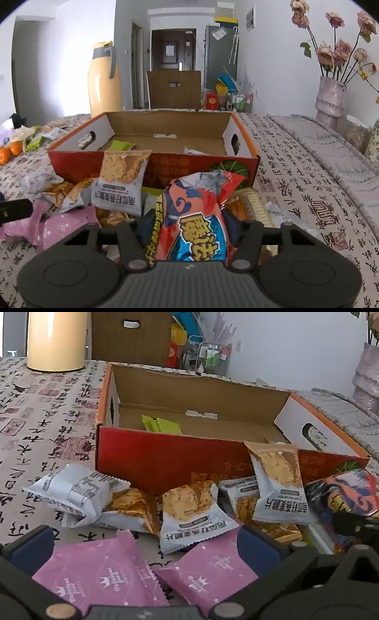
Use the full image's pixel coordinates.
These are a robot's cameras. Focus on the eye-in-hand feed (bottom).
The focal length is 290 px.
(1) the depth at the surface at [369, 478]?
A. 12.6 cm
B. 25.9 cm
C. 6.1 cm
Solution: B
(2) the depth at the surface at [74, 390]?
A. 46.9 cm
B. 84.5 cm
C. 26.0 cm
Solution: A
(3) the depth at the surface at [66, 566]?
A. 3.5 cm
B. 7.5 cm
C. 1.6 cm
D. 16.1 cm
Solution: D
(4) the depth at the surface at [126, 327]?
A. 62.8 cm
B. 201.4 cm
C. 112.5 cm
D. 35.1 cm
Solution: C
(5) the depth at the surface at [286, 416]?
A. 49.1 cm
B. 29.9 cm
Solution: A
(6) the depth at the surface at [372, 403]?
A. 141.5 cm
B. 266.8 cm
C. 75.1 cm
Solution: C
